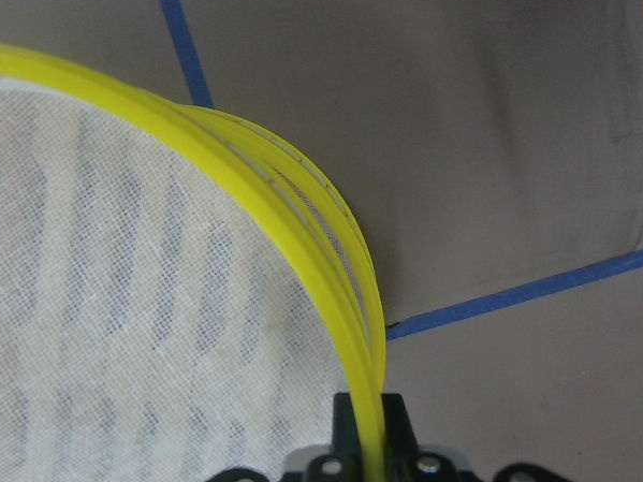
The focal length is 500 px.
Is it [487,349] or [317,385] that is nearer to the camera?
[317,385]

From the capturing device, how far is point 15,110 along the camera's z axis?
145 mm

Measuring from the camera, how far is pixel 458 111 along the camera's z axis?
0.264 meters

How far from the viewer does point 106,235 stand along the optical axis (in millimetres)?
154

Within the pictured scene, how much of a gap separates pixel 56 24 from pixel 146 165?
0.166 meters

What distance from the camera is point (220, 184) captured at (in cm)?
11.8

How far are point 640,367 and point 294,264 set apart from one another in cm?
27.0

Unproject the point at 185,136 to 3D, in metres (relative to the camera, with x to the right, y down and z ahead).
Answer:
(-0.032, -0.024, 0.116)

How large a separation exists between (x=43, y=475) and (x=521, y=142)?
261 millimetres

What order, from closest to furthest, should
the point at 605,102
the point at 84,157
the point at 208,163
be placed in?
the point at 208,163 → the point at 84,157 → the point at 605,102

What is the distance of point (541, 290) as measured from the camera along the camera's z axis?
0.282 meters

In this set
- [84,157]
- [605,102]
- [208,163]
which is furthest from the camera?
[605,102]

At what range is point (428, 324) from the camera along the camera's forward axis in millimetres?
286

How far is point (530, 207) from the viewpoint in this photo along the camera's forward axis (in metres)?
0.273

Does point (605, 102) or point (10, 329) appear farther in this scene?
point (605, 102)

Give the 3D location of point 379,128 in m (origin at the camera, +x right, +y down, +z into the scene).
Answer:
(0.031, -0.061, 0.266)

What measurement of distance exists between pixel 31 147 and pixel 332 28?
16.4 cm

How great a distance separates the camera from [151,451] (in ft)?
0.538

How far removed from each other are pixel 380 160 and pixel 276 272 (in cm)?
13.7

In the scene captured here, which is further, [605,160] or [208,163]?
[605,160]

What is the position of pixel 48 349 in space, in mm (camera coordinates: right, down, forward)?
(-88, 35, 163)

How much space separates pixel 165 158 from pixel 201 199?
1.5cm

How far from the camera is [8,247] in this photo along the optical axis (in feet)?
0.513
